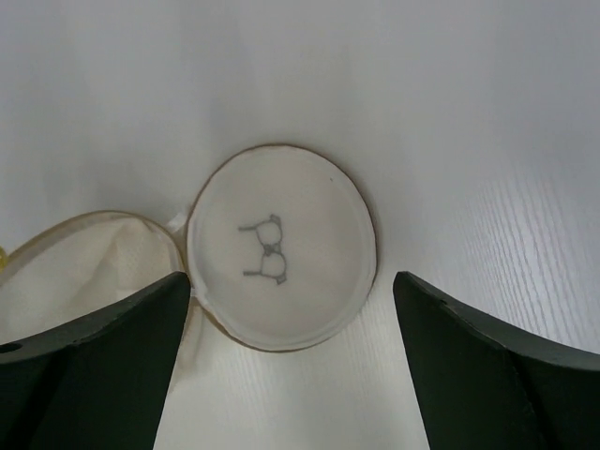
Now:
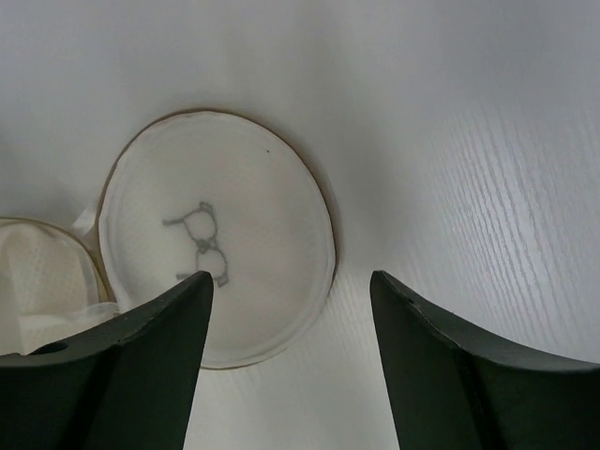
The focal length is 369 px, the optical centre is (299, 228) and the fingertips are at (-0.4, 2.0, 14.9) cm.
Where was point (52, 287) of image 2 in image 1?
[146, 270]
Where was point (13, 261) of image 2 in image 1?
[121, 246]
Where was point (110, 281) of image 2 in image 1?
[190, 270]
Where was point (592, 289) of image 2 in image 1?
[583, 309]
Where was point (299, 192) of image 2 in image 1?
[352, 213]
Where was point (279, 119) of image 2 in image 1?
[342, 156]
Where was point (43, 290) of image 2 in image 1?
[140, 271]
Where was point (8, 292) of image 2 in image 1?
[109, 271]
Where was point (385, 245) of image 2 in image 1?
[415, 260]
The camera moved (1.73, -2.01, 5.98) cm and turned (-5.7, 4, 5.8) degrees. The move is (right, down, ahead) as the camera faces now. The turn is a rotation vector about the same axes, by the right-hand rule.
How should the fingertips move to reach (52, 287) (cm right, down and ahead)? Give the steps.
Match in image 1: (146, 270)
Lens distortion: small
Corrected for the turn = (146, 270) rotated by (5.7, -4, -5.8) degrees = (120, 251)
Parallax in x = 120 - 52 = 68 px
Pixels from centre = 120 - 299 = -179 px
Depth = (focal length * move right - pixels from centre * move ahead) / parallax = (369 * 1.73 - (-179) * 5.98) / 68 = (638.37 - (-1070.42)) / 68 = 1708.79 / 68 = 25.1 cm
Right of the camera ≈ -17.1 cm
Down from the camera ≈ 4.1 cm
Offset = (right, down, depth) - fingertips = (-17.1, 4.1, 25.1) - (-0.4, 2.0, 14.9) = (-16.7, 2.1, 10.2) cm
Would the fingertips close on that exact spot? no
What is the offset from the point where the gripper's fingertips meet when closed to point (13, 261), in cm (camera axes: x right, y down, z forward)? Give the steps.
Match in image 1: (121, 246)
Lens distortion: small
Corrected for the turn = (121, 246) rotated by (5.7, -4, -5.8) degrees = (90, 229)
Parallax in x = 90 - 13 = 77 px
Pixels from centre = 90 - 299 = -209 px
Depth = (focal length * move right - pixels from centre * move ahead) / parallax = (369 * 1.73 - (-209) * 5.98) / 77 = (638.37 - (-1249.82)) / 77 = 1888.19 / 77 = 24.5 cm
Right of the camera ≈ -19.3 cm
Down from the camera ≈ 2.2 cm
Offset = (right, down, depth) - fingertips = (-19.3, 2.2, 24.5) - (-0.4, 2.0, 14.9) = (-18.9, 0.2, 9.6) cm
Would the fingertips close on that exact spot? no
